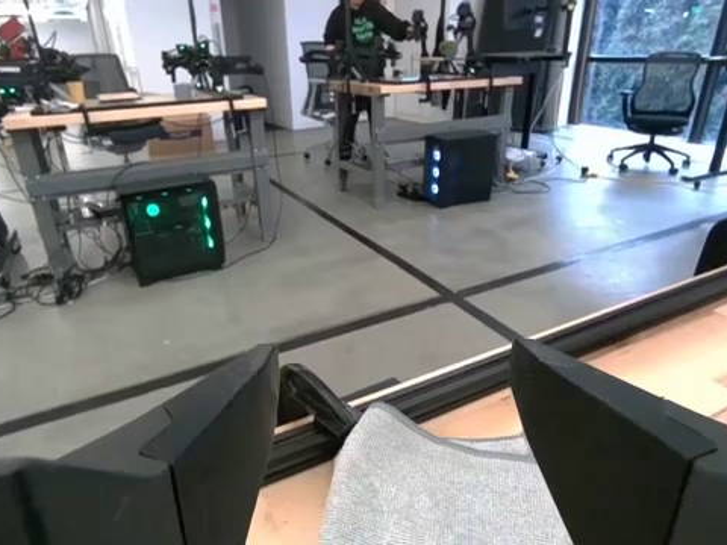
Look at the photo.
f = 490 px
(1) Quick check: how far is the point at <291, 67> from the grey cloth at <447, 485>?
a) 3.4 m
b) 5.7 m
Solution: b) 5.7 m
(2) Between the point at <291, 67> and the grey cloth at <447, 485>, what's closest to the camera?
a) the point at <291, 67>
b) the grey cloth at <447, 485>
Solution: b) the grey cloth at <447, 485>
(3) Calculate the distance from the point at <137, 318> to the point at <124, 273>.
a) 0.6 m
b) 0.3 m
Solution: a) 0.6 m
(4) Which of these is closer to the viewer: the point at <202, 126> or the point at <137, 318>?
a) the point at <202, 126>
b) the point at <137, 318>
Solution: b) the point at <137, 318>
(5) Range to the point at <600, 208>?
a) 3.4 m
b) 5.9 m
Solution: a) 3.4 m
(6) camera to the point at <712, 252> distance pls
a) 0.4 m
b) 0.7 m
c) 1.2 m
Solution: b) 0.7 m
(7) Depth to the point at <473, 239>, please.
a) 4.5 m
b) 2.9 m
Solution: b) 2.9 m
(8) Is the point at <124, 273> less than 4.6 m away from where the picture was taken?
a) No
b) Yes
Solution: b) Yes
